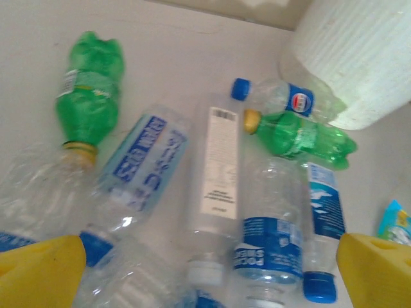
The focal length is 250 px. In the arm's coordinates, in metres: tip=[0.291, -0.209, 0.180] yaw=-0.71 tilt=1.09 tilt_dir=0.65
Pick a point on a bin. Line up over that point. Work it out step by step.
Bin: pixel (353, 57)
Where the gripper would land: (156, 282)
Error right in the image: about 0.230 m
Error up in the image: about 0.277 m
Image right, in the arm's axes = (cos(yaw), sin(yaw)) = (cos(-0.71), sin(-0.71)) = (0.758, -0.652)
Image up, in the arm's axes = (-sin(yaw), cos(yaw)) = (0.652, 0.758)
Move = error right * image right + error up * image up = 0.230 * (0.758, -0.652) + 0.277 * (0.652, 0.758) = (0.355, 0.060) m
New position = tip + move = (0.291, -0.209) + (0.355, 0.060) = (0.646, -0.149) m
Distance to move = sqrt(0.355^2 + 0.060^2) = 0.360 m
Lined up already (within 0.02 m)? 0.360 >= 0.02, so no
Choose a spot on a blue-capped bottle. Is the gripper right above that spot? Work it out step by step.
Blue-capped bottle: pixel (283, 100)
Where the gripper would land: (156, 282)
Error right in the image: about 0.151 m
Error up in the image: about 0.231 m
Image right, in the arm's axes = (cos(yaw), sin(yaw)) = (cos(-0.71), sin(-0.71)) = (0.758, -0.652)
Image up, in the arm's axes = (-sin(yaw), cos(yaw)) = (0.652, 0.758)
Move = error right * image right + error up * image up = 0.151 * (0.758, -0.652) + 0.231 * (0.652, 0.758) = (0.265, 0.077) m
New position = tip + move = (0.291, -0.209) + (0.265, 0.077) = (0.556, -0.132) m
Distance to move = sqrt(0.265^2 + 0.077^2) = 0.276 m
Lined up (within 0.02 m)? 0.276 >= 0.02, so no
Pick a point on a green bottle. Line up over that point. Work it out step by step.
Green bottle: pixel (91, 97)
Where the gripper would land: (156, 282)
Error right in the image: about -0.079 m
Error up in the image: about 0.155 m
Image right, in the arm's axes = (cos(yaw), sin(yaw)) = (cos(-0.71), sin(-0.71)) = (0.758, -0.652)
Image up, in the arm's axes = (-sin(yaw), cos(yaw)) = (0.652, 0.758)
Move = error right * image right + error up * image up = -0.079 * (0.758, -0.652) + 0.155 * (0.652, 0.758) = (0.041, 0.169) m
New position = tip + move = (0.291, -0.209) + (0.041, 0.169) = (0.332, -0.040) m
Distance to move = sqrt(0.041^2 + 0.169^2) = 0.174 m
Lined up already (within 0.02 m)? 0.174 >= 0.02, so no
